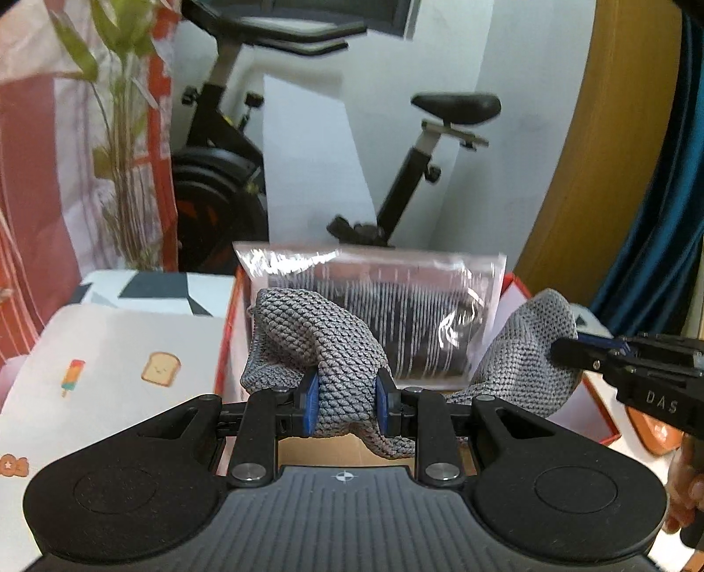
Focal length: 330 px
Q: In this photo, does the potted plant at 123,184 lie less than 11 inches from the point the shot was taken from? Reply YES or NO.
A: NO.
Q: Of the two, the exercise bike at 220,145 and the grey knitted cloth at 325,347, which one is farther back?
A: The exercise bike.
Q: Report the depth value at the wooden door at 607,145. Round it.
A: Around 20 inches.
Q: Need to know the nearer one: the open red-and-white box at 227,343 or the white printed tablecloth at 110,352.
A: The open red-and-white box.
Q: 70 inches — is the spot at 394,52 closer than that to the camera? Reply YES or NO.
A: YES.
